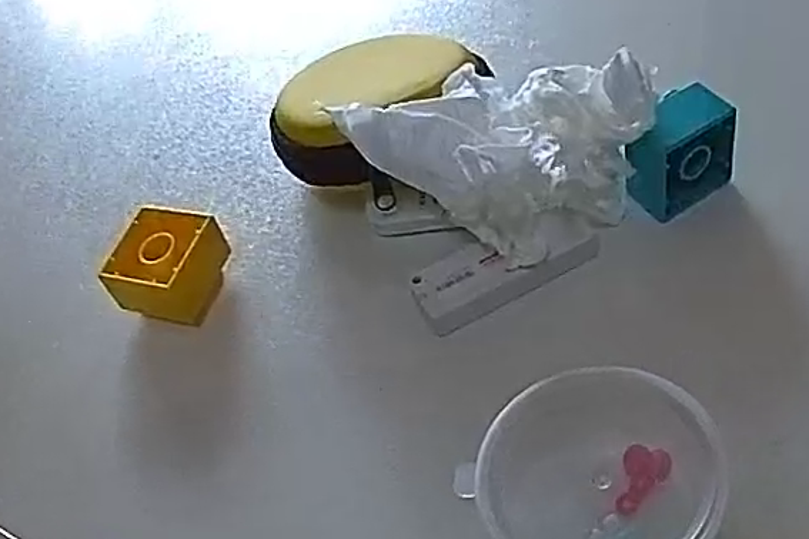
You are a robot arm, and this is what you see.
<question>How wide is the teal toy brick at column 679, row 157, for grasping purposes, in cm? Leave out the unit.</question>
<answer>4.3</answer>
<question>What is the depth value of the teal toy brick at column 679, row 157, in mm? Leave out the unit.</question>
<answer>263</answer>
